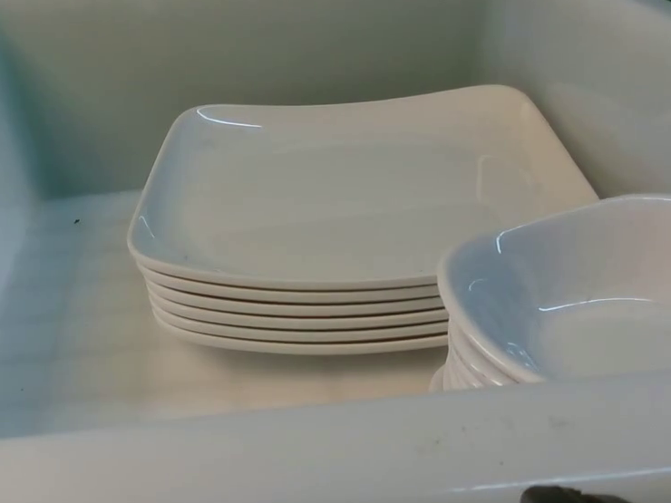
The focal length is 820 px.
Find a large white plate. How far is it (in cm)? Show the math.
Position in the image: (310, 197)
Edge pixels: (138, 208), (582, 175)
Apparent size = sqrt((582 - 138)**2 + (208 - 175)**2) = 445 px
Actual size ~ 23.6 cm
Distance = focal length * actual size / apparent size = 820 * 23.6 / 445 = 43.5 cm
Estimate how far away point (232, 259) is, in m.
0.409
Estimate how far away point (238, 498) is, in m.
0.137
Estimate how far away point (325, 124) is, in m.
0.546
